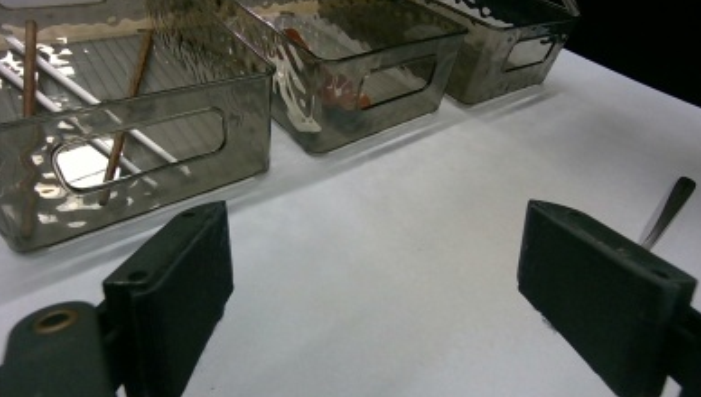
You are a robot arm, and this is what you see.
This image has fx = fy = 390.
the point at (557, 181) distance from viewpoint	320 mm
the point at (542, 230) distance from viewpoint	89 mm
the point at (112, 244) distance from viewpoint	212 mm
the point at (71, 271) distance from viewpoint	196 mm
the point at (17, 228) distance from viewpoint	187 mm
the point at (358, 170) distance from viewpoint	291 mm
